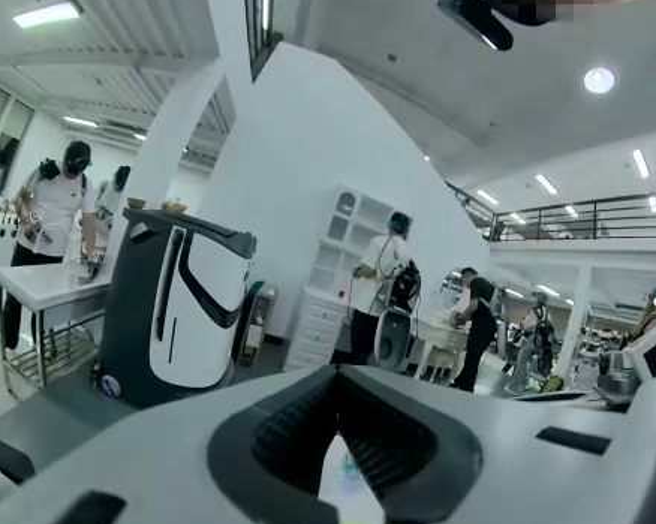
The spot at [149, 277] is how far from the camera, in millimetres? 893 mm.
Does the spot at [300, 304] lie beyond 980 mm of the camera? Yep.
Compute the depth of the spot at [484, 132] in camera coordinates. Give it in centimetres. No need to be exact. 502 cm.
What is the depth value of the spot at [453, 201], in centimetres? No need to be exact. 282 cm.
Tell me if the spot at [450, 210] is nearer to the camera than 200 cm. Nope.
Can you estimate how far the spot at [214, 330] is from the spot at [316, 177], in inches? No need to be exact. 75 in.
